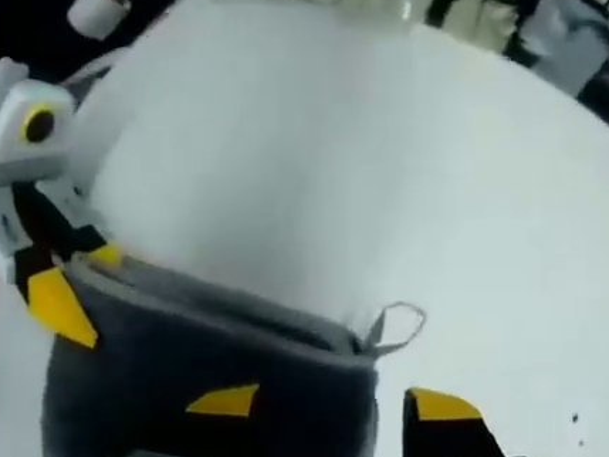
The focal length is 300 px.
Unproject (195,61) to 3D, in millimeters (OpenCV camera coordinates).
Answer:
(-131, -198, 300)

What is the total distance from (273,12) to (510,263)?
0.428 m

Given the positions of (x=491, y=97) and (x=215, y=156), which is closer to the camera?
(x=215, y=156)

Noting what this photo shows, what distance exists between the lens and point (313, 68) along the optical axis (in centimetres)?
29.1

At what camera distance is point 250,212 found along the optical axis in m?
0.221

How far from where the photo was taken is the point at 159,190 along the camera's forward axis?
0.229m

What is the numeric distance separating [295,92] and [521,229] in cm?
24.8

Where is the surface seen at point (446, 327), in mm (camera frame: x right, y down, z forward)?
(100, 69, 188)

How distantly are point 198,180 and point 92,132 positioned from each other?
0.166 meters

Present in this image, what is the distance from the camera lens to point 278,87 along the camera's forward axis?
0.277 m

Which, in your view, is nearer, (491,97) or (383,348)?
(383,348)

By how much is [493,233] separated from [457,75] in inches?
8.44

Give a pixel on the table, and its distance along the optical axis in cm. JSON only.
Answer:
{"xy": [419, 155], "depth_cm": 24.6}

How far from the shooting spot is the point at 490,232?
0.717 ft

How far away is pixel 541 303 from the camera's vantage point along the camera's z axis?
7.60 inches

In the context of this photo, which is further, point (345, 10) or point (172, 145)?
point (345, 10)

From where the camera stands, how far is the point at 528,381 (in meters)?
0.167

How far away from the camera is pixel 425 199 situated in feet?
0.749
